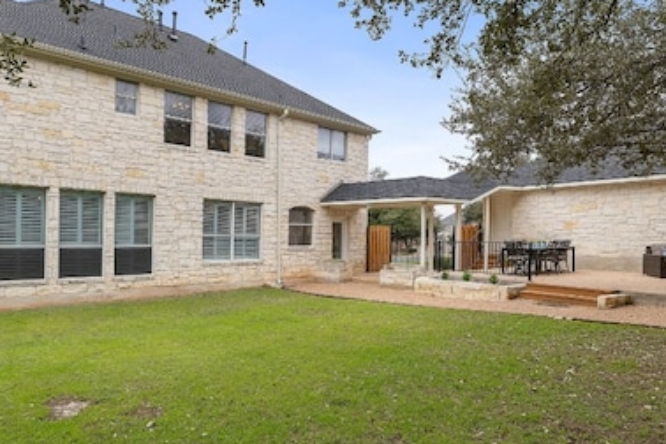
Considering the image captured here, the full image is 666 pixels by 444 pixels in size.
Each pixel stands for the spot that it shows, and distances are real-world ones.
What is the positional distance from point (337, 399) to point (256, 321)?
4753 mm

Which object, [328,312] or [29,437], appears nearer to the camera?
[29,437]

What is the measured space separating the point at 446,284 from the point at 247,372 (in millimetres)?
8388

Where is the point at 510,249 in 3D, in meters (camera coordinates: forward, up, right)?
(14.98, -0.86, 5.40)

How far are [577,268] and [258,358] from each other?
48.1ft

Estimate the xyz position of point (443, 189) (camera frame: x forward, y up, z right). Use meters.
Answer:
(15.83, 1.03, 3.53)

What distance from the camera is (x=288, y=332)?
840cm

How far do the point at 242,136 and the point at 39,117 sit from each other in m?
5.63

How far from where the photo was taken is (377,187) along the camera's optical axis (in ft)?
54.4

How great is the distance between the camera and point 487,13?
5199 millimetres

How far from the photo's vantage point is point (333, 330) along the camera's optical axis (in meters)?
8.55

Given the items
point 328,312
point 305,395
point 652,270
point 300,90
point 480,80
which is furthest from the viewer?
point 300,90

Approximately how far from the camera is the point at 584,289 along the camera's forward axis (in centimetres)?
1157

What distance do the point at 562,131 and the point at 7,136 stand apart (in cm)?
1105

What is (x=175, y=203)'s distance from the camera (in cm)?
1342

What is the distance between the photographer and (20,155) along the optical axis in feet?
35.3

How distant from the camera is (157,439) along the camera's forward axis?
4012 mm

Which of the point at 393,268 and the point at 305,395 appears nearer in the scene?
the point at 305,395

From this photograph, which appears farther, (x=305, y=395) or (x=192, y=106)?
(x=192, y=106)

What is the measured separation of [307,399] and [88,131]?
32.2ft

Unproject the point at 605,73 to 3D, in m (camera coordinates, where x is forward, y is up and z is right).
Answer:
(6.29, 1.87, 3.43)

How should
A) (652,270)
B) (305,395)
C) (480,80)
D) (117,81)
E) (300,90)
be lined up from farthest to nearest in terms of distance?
(300,90), (652,270), (117,81), (480,80), (305,395)

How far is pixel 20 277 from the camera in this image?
35.2 ft
